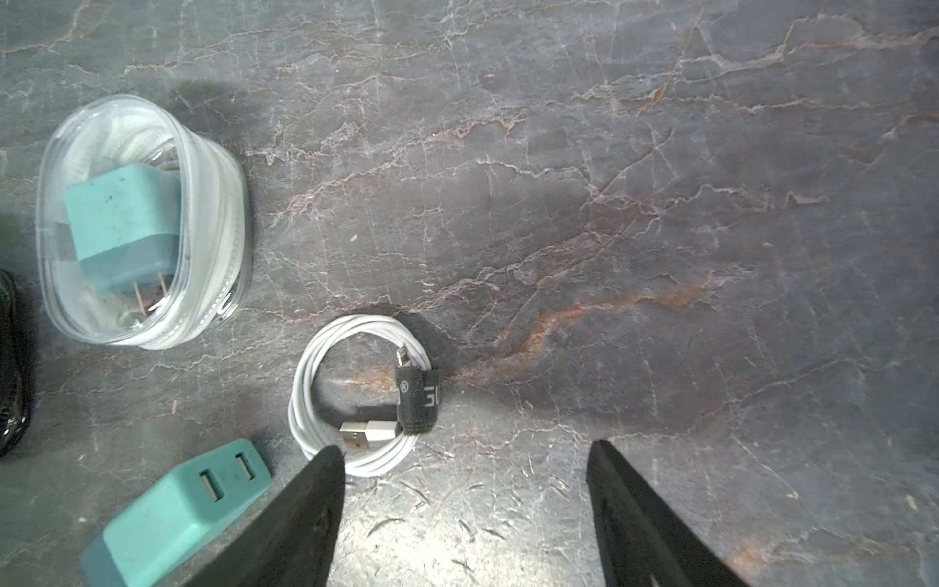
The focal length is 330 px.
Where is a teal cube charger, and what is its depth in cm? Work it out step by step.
Location: (122, 209)
Endpoints: (117, 169), (143, 282)
Size in the image = sqrt((143 - 117)^2 + (282 - 169)^2) = 116 px
Real size ≈ 4.9 cm
Depth = focal length * real size / size in the image = 330 * 4.9 / 116 = 13.9 cm
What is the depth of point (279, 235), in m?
0.170
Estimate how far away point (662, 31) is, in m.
0.157
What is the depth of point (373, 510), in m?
0.149
